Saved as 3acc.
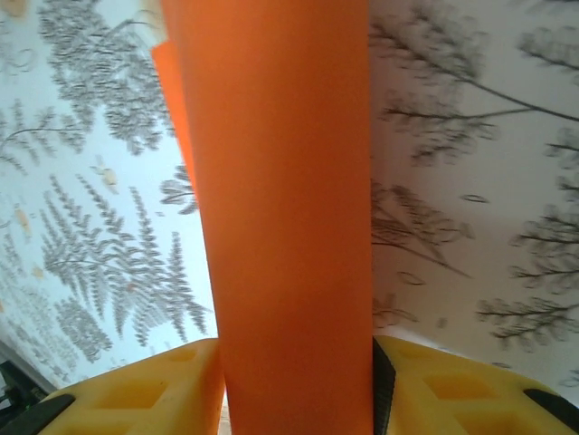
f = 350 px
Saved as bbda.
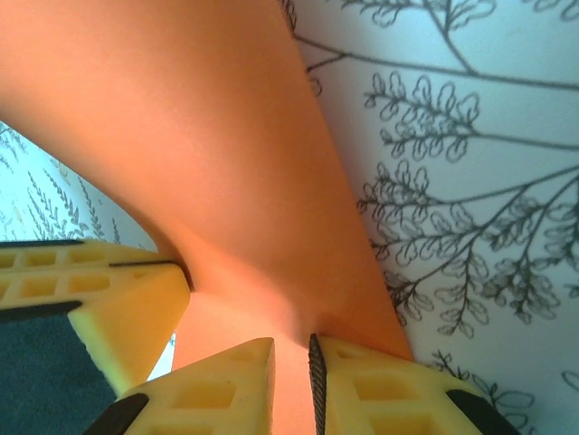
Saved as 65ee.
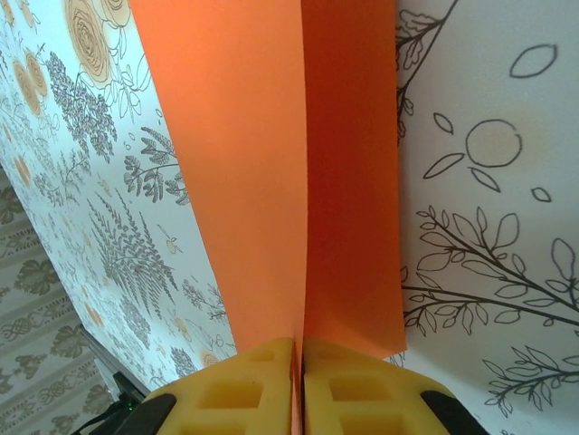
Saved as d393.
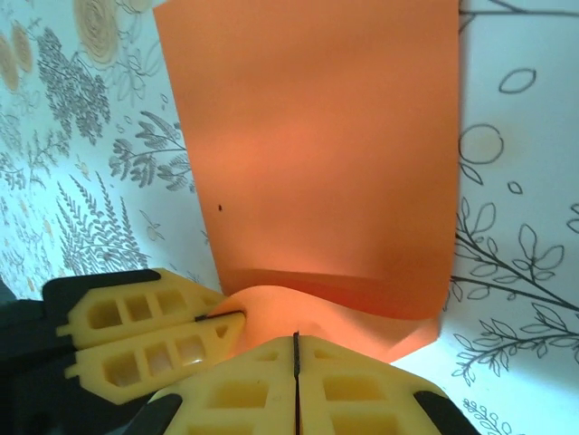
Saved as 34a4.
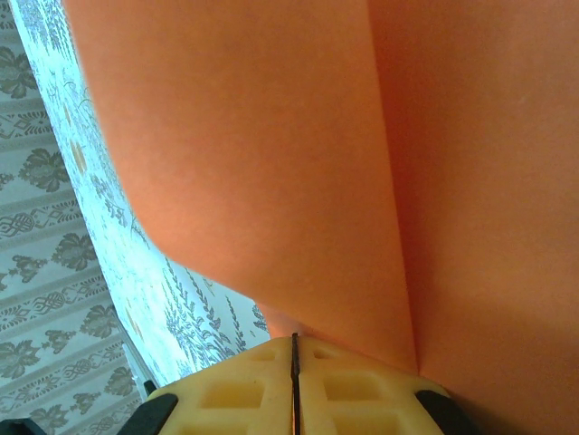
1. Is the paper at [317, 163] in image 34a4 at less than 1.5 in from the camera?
No
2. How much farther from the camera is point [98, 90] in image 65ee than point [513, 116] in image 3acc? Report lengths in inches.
4.0
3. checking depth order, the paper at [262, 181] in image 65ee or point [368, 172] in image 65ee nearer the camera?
point [368, 172] in image 65ee
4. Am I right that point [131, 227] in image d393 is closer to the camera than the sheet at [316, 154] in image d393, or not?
No
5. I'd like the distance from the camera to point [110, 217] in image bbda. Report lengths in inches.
5.8
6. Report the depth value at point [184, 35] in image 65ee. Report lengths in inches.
4.1
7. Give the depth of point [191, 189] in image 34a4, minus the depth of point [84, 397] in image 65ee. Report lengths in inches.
-24.2
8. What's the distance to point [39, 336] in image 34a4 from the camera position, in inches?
22.9
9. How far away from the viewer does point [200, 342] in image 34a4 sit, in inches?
7.6
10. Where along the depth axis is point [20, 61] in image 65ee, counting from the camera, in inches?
9.6
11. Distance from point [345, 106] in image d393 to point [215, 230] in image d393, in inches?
3.1
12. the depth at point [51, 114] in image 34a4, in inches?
16.4
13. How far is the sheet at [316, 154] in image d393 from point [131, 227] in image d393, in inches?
5.4
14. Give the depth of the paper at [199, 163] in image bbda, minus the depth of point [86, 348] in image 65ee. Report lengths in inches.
-24.0
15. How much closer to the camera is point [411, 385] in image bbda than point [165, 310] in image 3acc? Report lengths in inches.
4.2
